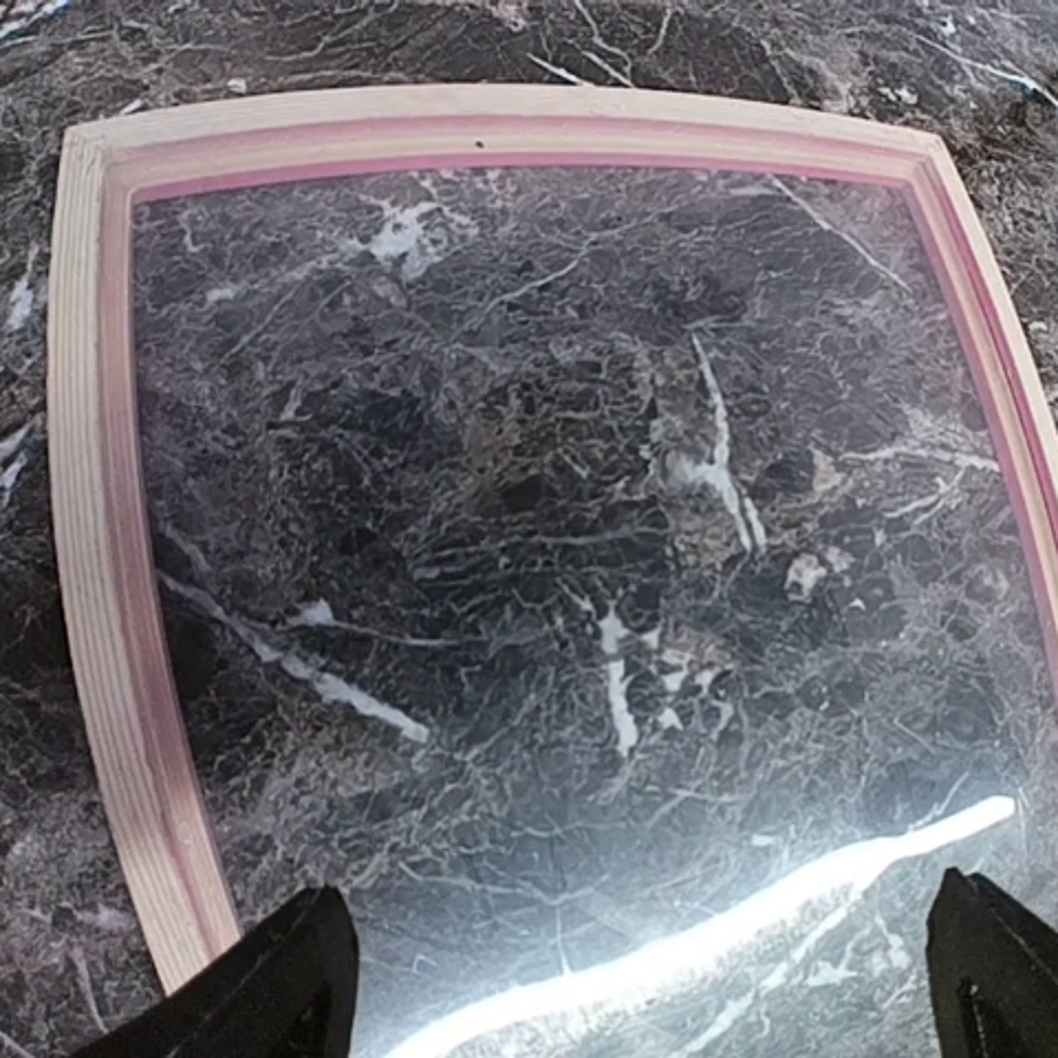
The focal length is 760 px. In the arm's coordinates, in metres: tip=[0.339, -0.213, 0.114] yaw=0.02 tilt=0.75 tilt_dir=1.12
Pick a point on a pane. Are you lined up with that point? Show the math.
Pane: pixel (589, 549)
Going straight down, the gripper lands at: (490, 828)
Error right in the image ≈ 0.026 m
Error up in the image ≈ 0.074 m
Image right, in the arm's axes = (cos(yaw), sin(yaw)) = (cos(0.02), sin(0.02)) = (1.000, 0.020)
Image up, in the arm's axes = (-sin(yaw), cos(yaw)) = (-0.020, 1.000)
Move = error right × image right + error up × image up = 0.026 × (1.000, 0.020) + 0.074 × (-0.020, 1.000) = (0.025, 0.075) m
Goal = tip + move = (0.339, -0.213) + (0.025, 0.075) = (0.364, -0.138) m
Distance to move = √(0.025² + 0.075²) = 0.079 m
Lined up (within 0.02 m)? 0.079 ≥ 0.02, so no
